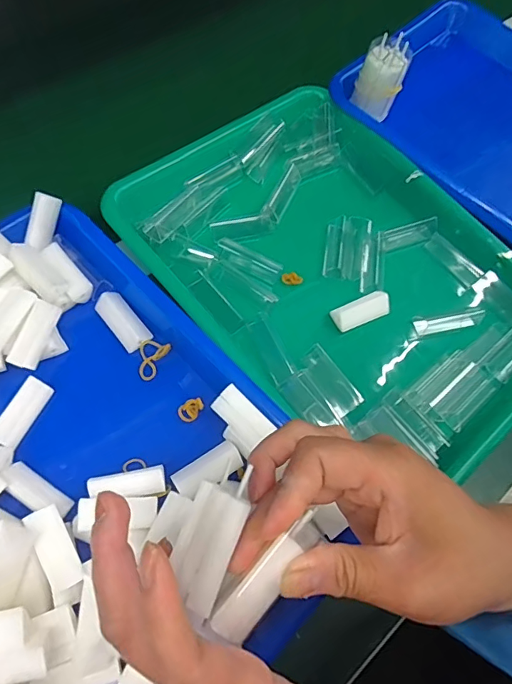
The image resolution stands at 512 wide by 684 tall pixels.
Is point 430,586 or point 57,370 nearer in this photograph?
point 430,586

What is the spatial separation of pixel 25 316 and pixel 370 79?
354 millimetres

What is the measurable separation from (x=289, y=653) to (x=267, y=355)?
0.191 metres

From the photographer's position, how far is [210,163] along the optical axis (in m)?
0.409

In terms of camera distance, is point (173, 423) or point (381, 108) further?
point (381, 108)

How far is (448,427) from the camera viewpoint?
35.1 cm

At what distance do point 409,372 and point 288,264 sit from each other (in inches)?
5.12

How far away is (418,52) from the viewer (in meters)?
0.567

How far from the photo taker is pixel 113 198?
1.188 feet

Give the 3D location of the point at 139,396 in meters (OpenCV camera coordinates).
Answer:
(-0.083, 0.039, 0.330)

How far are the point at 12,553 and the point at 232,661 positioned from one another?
149 mm

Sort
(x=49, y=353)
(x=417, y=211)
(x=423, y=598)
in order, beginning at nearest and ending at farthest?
(x=423, y=598)
(x=49, y=353)
(x=417, y=211)

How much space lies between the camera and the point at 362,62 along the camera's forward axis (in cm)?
42.5

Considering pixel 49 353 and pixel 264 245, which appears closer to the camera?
pixel 49 353

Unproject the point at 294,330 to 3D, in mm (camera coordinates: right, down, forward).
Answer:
(30, -9, 366)

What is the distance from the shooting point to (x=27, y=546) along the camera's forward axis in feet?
0.833

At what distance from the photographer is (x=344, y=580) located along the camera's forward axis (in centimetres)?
18.8

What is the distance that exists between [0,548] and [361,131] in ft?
1.381

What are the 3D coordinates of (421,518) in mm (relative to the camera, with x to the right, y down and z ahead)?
(67, 72, 190)

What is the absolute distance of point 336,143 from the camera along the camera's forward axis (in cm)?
42.3

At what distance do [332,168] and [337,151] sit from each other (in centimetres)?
1.6

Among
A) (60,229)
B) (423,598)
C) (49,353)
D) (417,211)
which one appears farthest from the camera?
(417,211)

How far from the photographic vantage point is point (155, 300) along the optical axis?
1.112 feet
